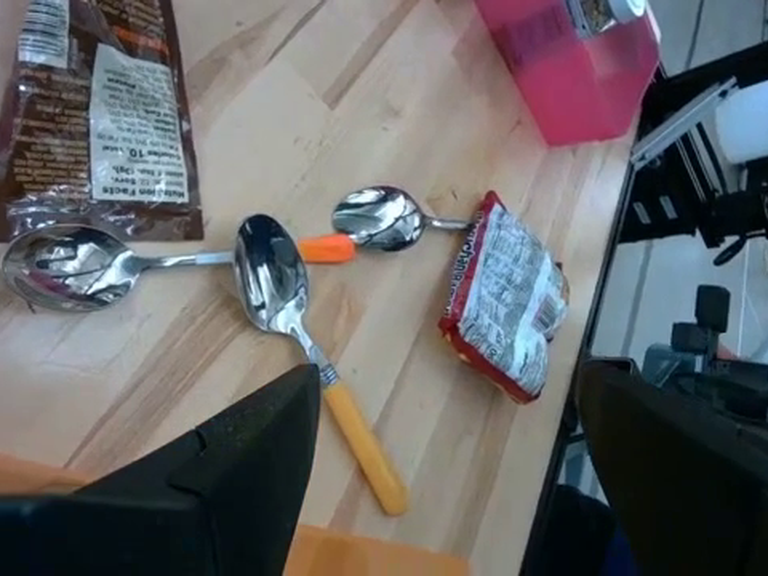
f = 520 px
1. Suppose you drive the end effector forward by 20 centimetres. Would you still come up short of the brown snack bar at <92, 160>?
no
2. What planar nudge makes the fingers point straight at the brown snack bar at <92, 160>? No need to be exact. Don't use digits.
left by fourteen centimetres, up by three centimetres
